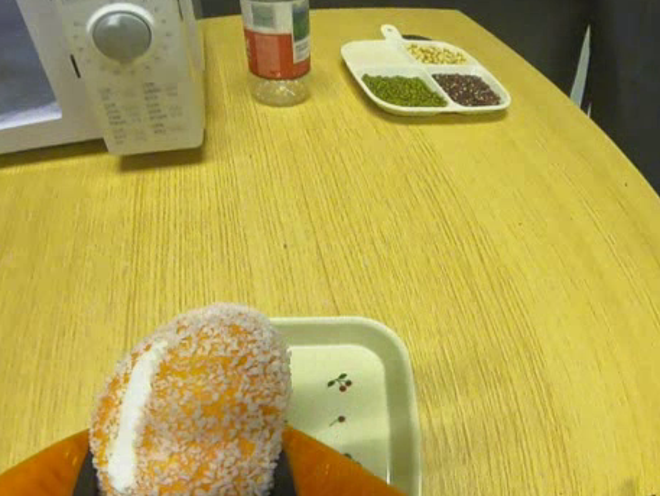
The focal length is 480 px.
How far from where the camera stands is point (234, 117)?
1.301 ft

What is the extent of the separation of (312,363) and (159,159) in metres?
0.228

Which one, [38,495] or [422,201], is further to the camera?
[422,201]

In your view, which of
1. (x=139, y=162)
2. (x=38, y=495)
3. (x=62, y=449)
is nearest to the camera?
(x=38, y=495)

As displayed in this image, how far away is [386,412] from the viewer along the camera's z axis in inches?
9.16

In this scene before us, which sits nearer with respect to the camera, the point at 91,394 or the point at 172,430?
the point at 172,430

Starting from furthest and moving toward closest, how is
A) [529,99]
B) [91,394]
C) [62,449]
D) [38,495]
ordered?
[529,99]
[91,394]
[62,449]
[38,495]

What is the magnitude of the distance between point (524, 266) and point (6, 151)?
0.437 metres

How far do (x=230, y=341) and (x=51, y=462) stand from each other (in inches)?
2.61

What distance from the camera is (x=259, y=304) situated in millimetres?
277

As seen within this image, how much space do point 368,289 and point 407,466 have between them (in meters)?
0.125

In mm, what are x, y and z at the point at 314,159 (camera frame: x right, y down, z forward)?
(-11, -79, 366)

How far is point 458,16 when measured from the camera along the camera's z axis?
0.599 metres

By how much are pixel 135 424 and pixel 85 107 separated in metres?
0.311

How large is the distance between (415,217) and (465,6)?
53.2 centimetres

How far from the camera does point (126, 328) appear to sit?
255 millimetres

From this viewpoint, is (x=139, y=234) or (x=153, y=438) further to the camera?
(x=139, y=234)

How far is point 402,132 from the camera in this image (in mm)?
397

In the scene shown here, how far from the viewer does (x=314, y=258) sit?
30.3cm

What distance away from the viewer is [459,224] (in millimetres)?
331

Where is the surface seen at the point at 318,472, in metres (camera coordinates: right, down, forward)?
(0.001, 0.069, 0.115)

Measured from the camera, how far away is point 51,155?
1.145ft

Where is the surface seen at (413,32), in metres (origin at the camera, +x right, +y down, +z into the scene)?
(0.130, -0.308, 0.540)
